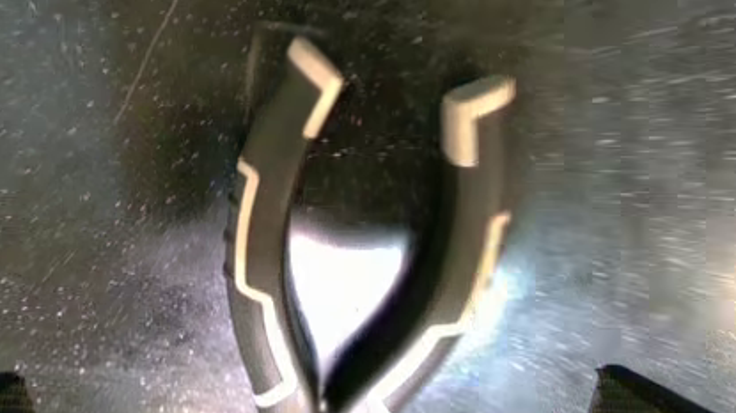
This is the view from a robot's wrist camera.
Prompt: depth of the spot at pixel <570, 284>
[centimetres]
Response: It's roughly 14.3 centimetres from the lens.

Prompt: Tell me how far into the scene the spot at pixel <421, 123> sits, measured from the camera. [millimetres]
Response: Roughly 127 millimetres.

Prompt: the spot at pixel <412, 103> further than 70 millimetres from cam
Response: Yes

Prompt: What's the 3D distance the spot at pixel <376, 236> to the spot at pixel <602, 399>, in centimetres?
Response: Around 5.6 centimetres, point to point.

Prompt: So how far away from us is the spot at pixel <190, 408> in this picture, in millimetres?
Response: It's 146 millimetres away.

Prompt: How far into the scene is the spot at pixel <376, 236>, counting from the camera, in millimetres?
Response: Close to 135 millimetres.

